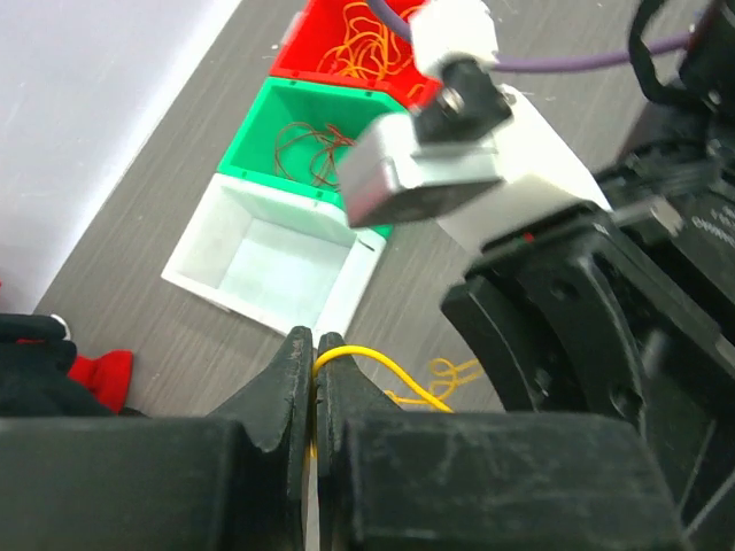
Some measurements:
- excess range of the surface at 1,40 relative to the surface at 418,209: 325 mm.
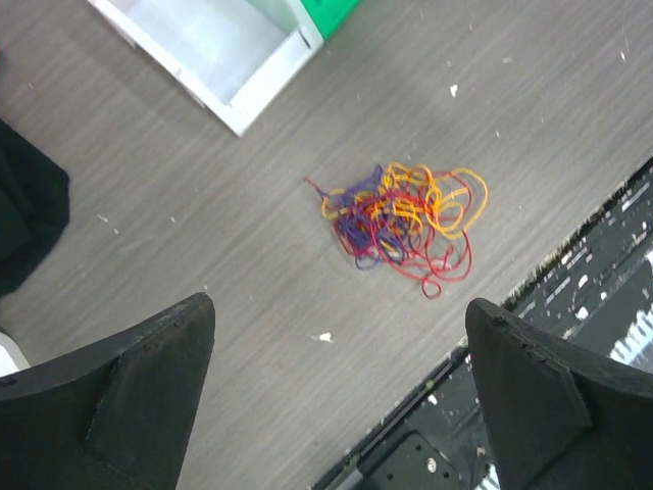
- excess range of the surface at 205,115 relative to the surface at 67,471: 367 mm.
